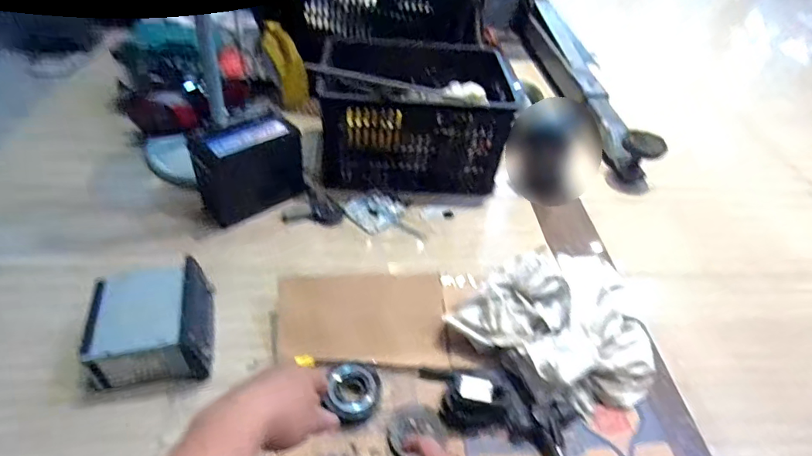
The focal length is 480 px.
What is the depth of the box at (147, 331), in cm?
89.2
